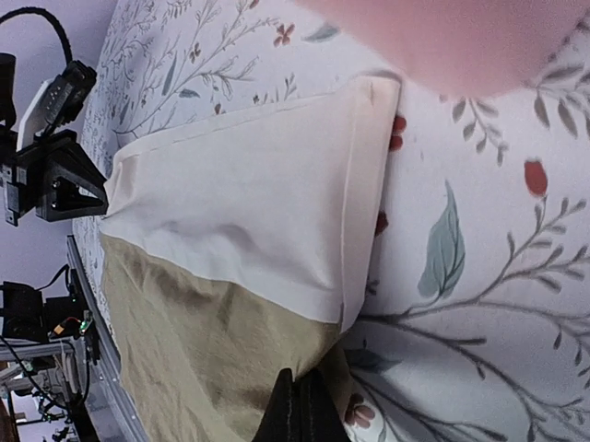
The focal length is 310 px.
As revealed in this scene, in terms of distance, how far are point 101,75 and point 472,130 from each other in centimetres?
50.5

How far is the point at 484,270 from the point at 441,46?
6.5 cm

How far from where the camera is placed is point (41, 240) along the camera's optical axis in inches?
20.64

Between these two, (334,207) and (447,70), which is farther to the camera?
(334,207)

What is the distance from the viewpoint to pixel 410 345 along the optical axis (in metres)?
0.085

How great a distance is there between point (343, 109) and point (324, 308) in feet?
0.211

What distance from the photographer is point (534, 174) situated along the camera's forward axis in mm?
63

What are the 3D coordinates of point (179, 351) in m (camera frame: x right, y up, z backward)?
(-0.072, -0.081, -0.172)

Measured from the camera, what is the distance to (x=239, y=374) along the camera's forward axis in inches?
4.42

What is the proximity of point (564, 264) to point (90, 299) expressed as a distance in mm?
518

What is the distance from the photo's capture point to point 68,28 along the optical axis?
40.5 centimetres

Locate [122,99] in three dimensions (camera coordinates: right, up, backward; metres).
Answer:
(-0.186, 0.127, -0.283)

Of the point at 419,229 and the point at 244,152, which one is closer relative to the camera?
the point at 419,229

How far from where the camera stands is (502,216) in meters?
0.068

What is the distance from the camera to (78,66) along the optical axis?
0.621 ft

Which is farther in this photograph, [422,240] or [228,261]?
[228,261]

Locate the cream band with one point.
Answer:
(248,212)

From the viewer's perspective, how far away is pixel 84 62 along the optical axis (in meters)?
0.457
